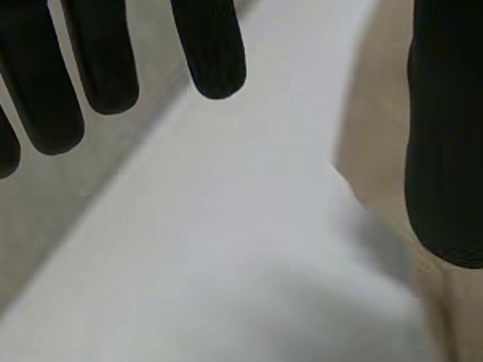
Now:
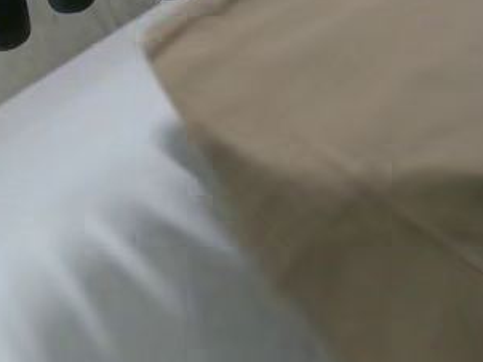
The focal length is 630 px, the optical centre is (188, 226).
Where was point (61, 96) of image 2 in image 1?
[215, 128]
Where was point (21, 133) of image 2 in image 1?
[199, 175]
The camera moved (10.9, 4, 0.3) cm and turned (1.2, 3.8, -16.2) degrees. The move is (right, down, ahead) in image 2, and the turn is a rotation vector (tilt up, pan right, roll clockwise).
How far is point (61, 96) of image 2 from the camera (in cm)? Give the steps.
Match in image 1: (215, 128)
Lens distortion: small
Without the rotation = (215, 128) rotated by (-1.2, -3.8, 16.2) degrees = (198, 147)
Shift in x = 198 − 61 = 137 px
Pixels from centre = 198 − 188 = 10 px
Depth = (focal length × move right − pixels from centre × move ahead) ÷ shift = (630 × 10.9 − 10 × 0.3) ÷ 137 = (6867 − 3) ÷ 137 = 6864 ÷ 137 = 50.1 cm
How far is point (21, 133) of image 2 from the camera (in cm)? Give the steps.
Match in image 1: (199, 175)
Lens distortion: small
Without the rotation = (199, 175) rotated by (-1.2, -3.8, 16.2) degrees = (170, 187)
Shift in x = 170 − 21 = 149 px
Pixels from centre = 170 − 188 = -18 px
Depth = (focal length × move right − pixels from centre × move ahead) ÷ shift = (630 × 10.9 − (-18) × 0.3) ÷ 149 = (6867 − (-5.4)) ÷ 149 = 6872.4 ÷ 149 = 46.1 cm
